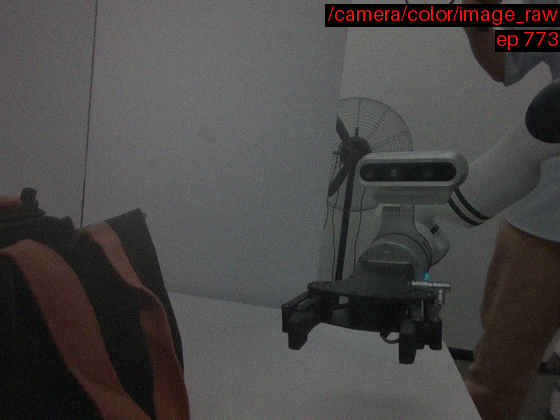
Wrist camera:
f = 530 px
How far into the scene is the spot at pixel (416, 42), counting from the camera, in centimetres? 262.9
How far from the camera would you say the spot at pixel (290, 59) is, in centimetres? 81.4
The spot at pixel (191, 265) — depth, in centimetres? 88.7
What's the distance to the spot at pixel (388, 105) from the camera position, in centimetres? 269.5
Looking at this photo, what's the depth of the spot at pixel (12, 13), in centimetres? 68.3
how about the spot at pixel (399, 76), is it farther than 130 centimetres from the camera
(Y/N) Y
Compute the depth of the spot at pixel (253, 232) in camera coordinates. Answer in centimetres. 86.2
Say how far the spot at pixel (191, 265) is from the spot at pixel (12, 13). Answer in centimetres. 44.3
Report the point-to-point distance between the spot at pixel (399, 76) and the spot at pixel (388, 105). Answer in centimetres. 14.7
